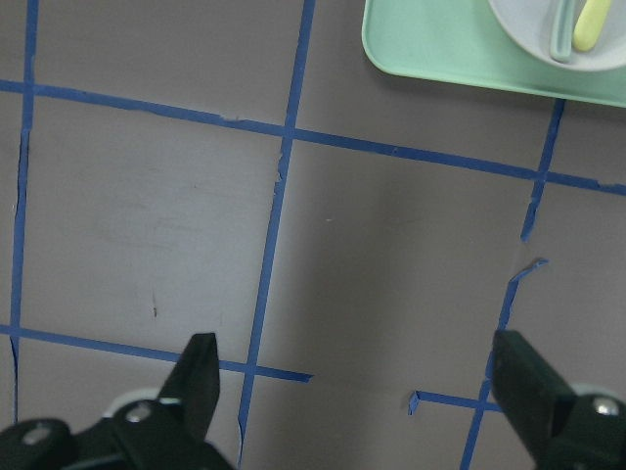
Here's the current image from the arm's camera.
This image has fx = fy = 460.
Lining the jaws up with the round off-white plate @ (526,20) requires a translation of 0.162 meters to the right and 0.171 meters up.
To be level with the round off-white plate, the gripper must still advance 0.284 meters.
